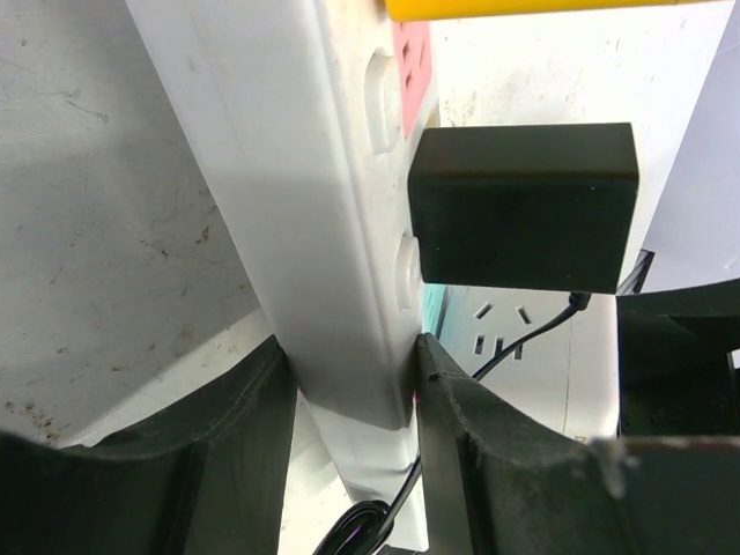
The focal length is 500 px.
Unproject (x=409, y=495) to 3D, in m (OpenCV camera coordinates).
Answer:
(0.013, 0.073, 0.166)

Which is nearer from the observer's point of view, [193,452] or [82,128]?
[193,452]

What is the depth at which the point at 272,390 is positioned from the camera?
4.33 inches

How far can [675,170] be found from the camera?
0.69 m

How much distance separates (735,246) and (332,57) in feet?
2.58

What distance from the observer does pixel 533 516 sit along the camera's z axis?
0.05m

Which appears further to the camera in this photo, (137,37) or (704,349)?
(704,349)

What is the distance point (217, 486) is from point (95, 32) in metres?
0.09

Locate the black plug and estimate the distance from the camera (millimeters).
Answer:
(522, 207), 113 millimeters

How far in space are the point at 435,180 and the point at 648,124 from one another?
41.6 cm

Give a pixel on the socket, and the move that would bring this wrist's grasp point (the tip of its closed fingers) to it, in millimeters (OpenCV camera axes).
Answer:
(279, 174), offset (-11, -36, -64)

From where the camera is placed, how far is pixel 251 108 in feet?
0.25

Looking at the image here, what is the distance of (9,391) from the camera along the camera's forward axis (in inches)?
4.44

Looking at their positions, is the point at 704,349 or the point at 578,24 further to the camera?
the point at 578,24

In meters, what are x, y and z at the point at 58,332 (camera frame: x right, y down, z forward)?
(-0.073, 0.013, 0.116)

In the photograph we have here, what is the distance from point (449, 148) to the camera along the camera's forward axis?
12.0 centimetres

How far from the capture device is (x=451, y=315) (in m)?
0.17

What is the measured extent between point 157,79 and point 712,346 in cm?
21.3

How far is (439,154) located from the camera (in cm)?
11.9
